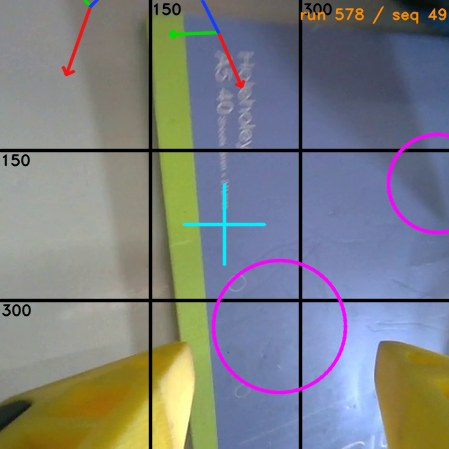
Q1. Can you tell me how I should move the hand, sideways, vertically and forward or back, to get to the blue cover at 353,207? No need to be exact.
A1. The blue cover at 353,207 is 27 mm right, 16 mm up and 63 mm forward.

